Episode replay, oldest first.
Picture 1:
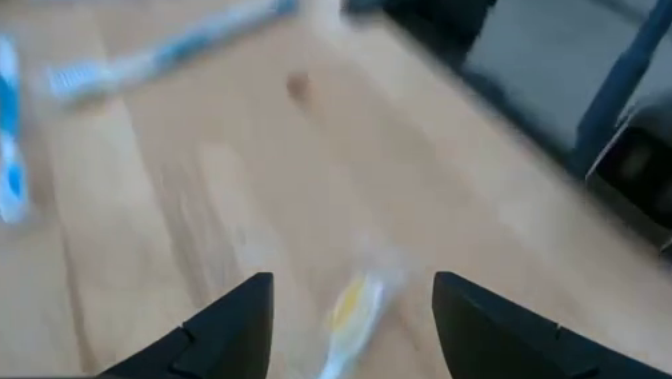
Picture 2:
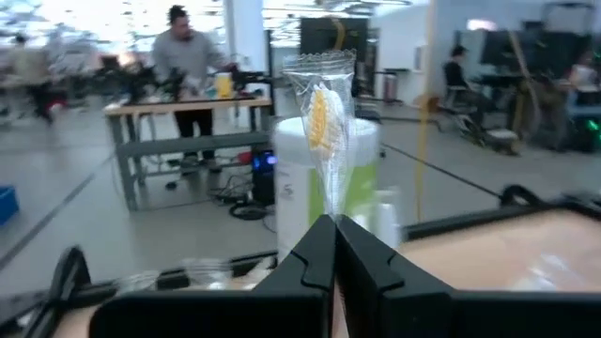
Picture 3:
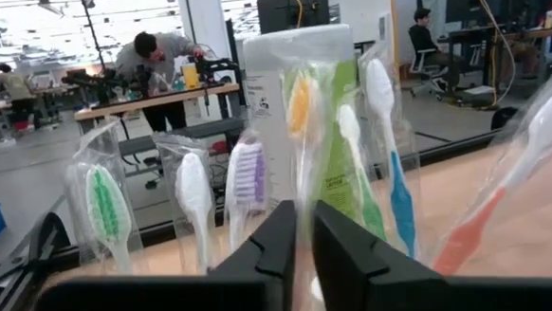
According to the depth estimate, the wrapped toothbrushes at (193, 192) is 141 mm from the camera.
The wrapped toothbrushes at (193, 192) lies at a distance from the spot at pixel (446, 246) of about 124 mm.
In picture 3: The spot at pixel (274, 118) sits 281 mm from the camera.
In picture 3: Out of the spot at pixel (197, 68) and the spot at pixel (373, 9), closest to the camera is the spot at pixel (197, 68).
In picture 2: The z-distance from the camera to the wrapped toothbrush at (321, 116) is 119 mm.
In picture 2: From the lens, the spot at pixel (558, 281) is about 398 mm away.
